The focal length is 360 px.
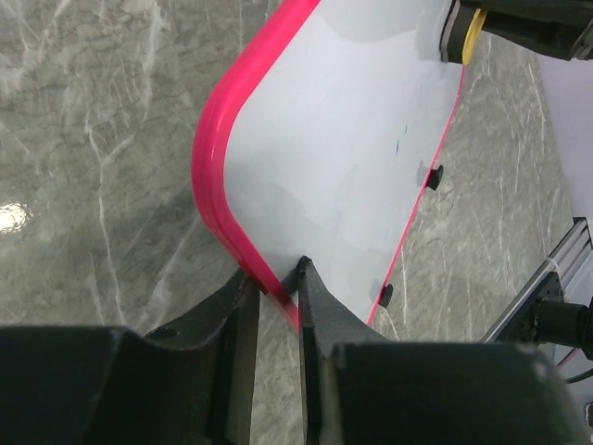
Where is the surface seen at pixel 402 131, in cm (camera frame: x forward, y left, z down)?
(21.6, -6.4, -5.6)

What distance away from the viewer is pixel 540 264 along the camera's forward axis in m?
0.588

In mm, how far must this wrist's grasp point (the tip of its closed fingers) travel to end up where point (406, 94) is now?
127

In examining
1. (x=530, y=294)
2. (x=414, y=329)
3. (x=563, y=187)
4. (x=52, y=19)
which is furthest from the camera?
(x=563, y=187)

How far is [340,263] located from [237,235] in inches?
4.01

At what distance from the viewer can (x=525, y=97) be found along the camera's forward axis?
585 mm

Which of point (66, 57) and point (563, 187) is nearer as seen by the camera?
point (66, 57)

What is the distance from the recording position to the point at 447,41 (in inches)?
9.91

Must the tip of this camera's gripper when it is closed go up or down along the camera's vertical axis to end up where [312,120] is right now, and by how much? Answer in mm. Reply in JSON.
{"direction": "up", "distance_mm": 53}

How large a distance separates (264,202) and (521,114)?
61.5 cm

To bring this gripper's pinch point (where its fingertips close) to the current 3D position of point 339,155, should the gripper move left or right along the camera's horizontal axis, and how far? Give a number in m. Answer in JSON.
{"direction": "right", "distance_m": 0.024}

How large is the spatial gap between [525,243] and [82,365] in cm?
65.2

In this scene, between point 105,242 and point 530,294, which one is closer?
point 105,242

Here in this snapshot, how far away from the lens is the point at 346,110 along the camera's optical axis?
14.3 cm

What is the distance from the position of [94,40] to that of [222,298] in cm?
22.2

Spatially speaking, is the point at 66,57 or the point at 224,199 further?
the point at 66,57

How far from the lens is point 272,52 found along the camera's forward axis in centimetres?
9.5

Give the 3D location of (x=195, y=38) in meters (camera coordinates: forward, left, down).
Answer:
(0.271, 0.075, -0.140)

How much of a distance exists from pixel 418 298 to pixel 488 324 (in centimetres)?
16.0

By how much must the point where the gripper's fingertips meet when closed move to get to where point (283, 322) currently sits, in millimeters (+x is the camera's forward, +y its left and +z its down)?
(156, 4, 64)

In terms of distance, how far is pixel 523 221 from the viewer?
56.1cm

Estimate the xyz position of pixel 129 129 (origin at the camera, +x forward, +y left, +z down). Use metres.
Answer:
(0.242, 0.111, -0.064)

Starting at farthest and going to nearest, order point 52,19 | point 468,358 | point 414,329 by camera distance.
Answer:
point 414,329 → point 52,19 → point 468,358

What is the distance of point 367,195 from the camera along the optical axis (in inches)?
7.56

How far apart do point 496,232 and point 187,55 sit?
460 mm

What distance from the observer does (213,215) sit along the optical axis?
0.093 metres

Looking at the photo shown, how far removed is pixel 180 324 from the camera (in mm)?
82
